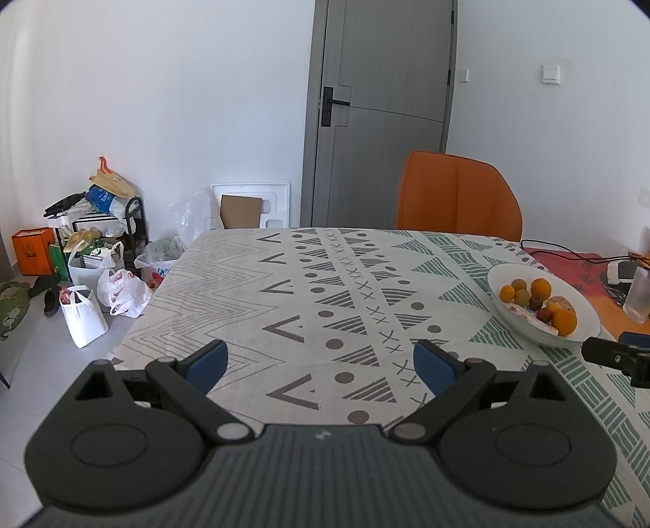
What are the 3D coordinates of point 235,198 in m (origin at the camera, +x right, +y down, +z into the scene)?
(-0.498, -0.416, 1.645)

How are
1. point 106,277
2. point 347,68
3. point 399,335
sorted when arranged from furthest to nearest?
point 347,68, point 106,277, point 399,335

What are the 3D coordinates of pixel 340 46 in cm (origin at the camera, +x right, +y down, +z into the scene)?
(9.4, -124.7, 133.0)

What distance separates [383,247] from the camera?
0.536 meters

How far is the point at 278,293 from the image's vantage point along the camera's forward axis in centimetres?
38.6

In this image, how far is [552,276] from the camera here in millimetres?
412

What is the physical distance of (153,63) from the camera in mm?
1207

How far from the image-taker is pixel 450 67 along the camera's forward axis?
1428 millimetres

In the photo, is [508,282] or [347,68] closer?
[508,282]

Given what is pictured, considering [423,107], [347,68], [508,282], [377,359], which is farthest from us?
[423,107]

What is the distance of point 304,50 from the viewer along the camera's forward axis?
4.360ft

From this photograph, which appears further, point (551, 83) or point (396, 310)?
point (551, 83)

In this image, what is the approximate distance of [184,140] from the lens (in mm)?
1477

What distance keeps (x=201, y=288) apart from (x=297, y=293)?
0.130m

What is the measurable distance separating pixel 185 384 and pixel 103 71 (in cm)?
205.4

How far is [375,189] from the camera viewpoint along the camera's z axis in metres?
1.773

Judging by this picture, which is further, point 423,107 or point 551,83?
point 423,107

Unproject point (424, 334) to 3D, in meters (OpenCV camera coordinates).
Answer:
(0.119, 0.073, 0.338)

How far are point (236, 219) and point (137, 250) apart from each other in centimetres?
63.6

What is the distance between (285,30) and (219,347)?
5.794 feet

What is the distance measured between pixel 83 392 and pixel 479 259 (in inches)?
23.37

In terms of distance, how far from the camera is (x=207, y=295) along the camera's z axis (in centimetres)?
37.0

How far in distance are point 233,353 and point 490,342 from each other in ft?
0.968
